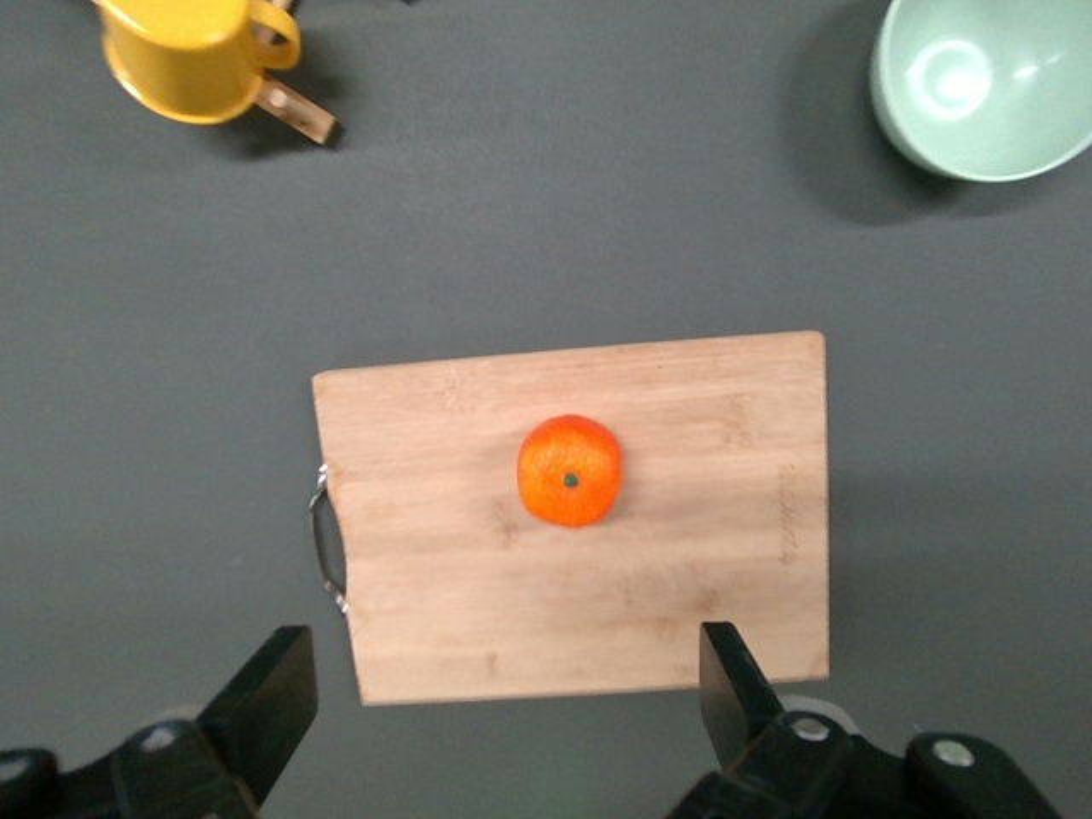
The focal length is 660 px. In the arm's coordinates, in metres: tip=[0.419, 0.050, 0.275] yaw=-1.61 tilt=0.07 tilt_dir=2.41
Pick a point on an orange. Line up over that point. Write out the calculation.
Orange: at (570, 456)
Where the gripper would land: (551, 470)
Error right in the picture ≈ 0.012 m
Error up in the picture ≈ 0.008 m
Picture right, in the arm's axes = (cos(yaw), sin(yaw)) = (cos(-1.61), sin(-1.61)) = (-0.039, -0.999)
Picture up, in the arm's axes = (-sin(yaw), cos(yaw)) = (0.999, -0.039)
Move = error right × picture right + error up × picture up = 0.012 × (-0.039, -0.999) + 0.008 × (0.999, -0.039) = (0.008, -0.012) m
Goal = tip + move = (0.419, 0.050) + (0.008, -0.012) = (0.427, 0.038) m
Length of the move = √(0.008² + (-0.012)²) = 0.014 m
Lined up before the move (within 0.02 m)? 0.014 < 0.02, so yes
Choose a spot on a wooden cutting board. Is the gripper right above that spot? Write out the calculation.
Wooden cutting board: at (480, 601)
Where the gripper would land: (551, 470)
Error right in the picture ≈ -0.054 m
Error up in the picture ≈ -0.105 m
Picture right, in the arm's axes = (cos(yaw), sin(yaw)) = (cos(-1.61), sin(-1.61)) = (-0.039, -0.999)
Picture up, in the arm's axes = (-sin(yaw), cos(yaw)) = (0.999, -0.039)
Move = error right × picture right + error up × picture up = -0.054 × (-0.039, -0.999) + (-0.105) × (0.999, -0.039) = (-0.103, 0.058) m
Goal = tip + move = (0.419, 0.050) + (-0.103, 0.058) = (0.316, 0.108) m
Length of the move = √((-0.103)² + 0.058²) = 0.118 m
Lined up (within 0.02 m)? 0.118 ≥ 0.02, so no
